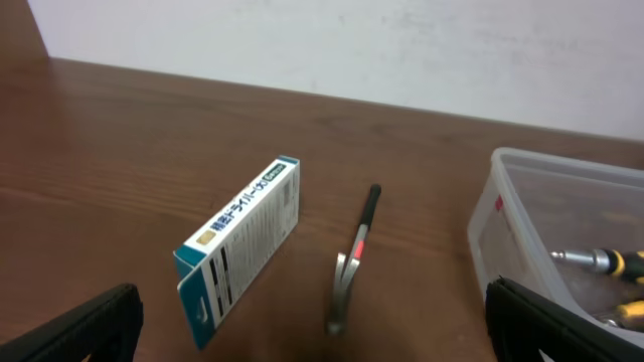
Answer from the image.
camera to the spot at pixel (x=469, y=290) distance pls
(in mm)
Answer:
Approximately 300 millimetres.
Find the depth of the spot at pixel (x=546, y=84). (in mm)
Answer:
543 millimetres.
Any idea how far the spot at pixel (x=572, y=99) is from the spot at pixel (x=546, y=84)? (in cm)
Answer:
The distance is about 5.5 centimetres.
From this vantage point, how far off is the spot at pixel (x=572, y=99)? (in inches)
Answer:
It's 21.8 inches away.
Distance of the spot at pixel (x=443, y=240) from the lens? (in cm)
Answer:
It's about 34.5 centimetres away.
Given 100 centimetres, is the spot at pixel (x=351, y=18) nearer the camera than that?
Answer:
yes
